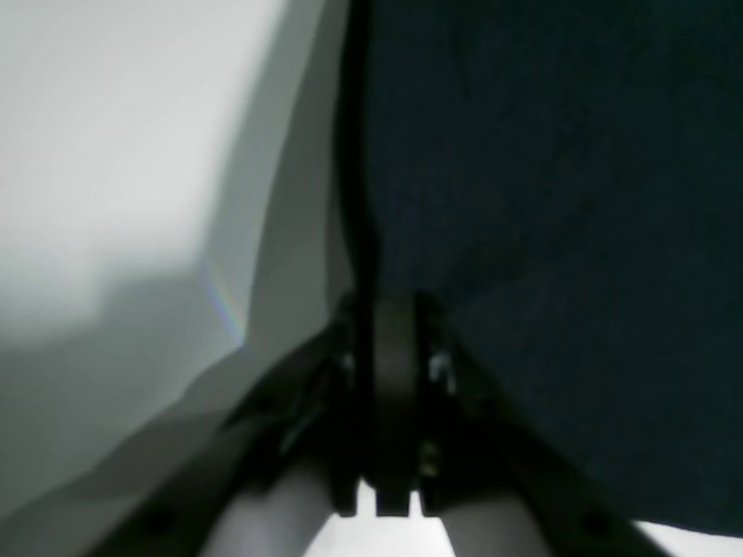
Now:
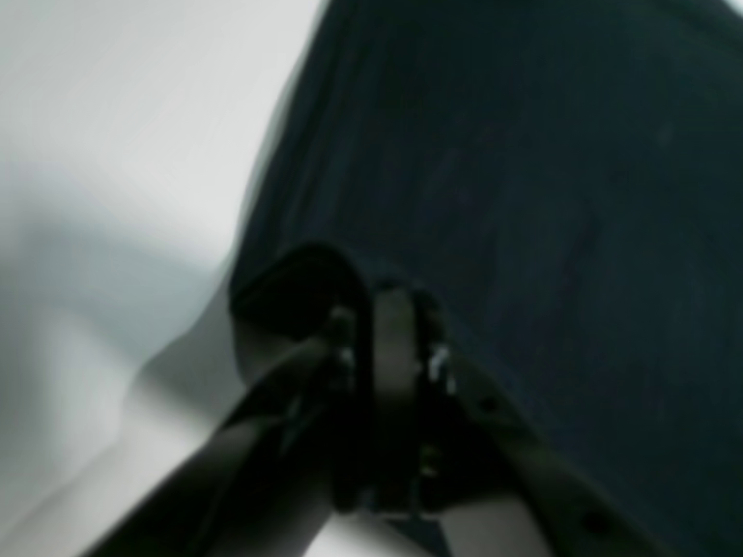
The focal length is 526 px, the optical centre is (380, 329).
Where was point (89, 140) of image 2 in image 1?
out of view
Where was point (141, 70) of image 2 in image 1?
out of view
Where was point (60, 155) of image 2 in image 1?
out of view
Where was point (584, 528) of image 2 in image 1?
on the gripper
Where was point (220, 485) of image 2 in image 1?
on the gripper
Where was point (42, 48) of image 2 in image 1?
out of view
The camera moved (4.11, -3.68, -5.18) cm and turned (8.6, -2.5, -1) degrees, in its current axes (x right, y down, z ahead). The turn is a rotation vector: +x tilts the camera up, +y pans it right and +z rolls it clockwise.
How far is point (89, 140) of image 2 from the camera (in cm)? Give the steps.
In image 1: out of view, so can't triangulate
Depth ≈ 19.8 cm
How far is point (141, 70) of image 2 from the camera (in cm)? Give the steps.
In image 1: out of view, so can't triangulate
Depth ≈ 21.2 cm
